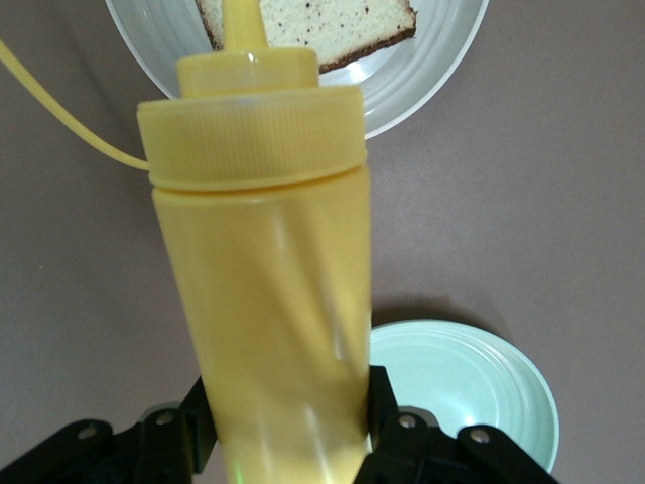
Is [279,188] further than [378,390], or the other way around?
[378,390]

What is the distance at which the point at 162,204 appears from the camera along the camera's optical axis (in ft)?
0.271

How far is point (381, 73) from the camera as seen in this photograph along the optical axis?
221 millimetres

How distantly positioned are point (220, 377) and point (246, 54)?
0.075 meters

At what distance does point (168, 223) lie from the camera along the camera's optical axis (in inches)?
3.32

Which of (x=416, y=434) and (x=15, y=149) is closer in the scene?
(x=416, y=434)

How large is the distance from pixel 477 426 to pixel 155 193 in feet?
0.345

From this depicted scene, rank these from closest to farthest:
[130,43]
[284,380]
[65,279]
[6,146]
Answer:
[284,380]
[130,43]
[6,146]
[65,279]

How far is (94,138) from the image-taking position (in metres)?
0.232

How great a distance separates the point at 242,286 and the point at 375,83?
17.8 centimetres

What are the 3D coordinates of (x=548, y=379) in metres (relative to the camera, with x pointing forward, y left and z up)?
(0.288, -0.167, -0.101)

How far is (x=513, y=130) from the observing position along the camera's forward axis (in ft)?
0.793

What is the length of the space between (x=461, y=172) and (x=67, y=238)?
25.4cm

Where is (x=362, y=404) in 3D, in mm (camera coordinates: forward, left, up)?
(113, -11, -47)

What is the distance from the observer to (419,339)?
0.841ft

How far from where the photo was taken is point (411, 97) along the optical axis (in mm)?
213

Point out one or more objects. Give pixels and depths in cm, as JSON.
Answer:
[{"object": "yellow squeeze bottle", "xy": [262, 262], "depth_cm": 8.2}, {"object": "beige plate", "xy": [429, 71], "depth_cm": 21.2}, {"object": "mint green plate", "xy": [474, 389], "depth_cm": 27.7}]

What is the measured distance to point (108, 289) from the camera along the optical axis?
256 millimetres
